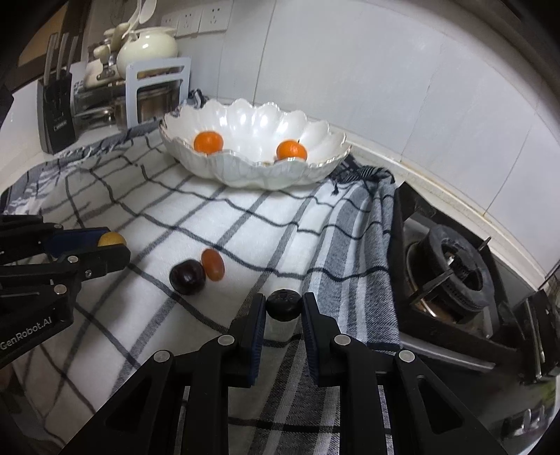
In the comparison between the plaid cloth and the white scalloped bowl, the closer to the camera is the plaid cloth.
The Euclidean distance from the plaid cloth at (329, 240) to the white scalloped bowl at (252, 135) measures 11.2 in.
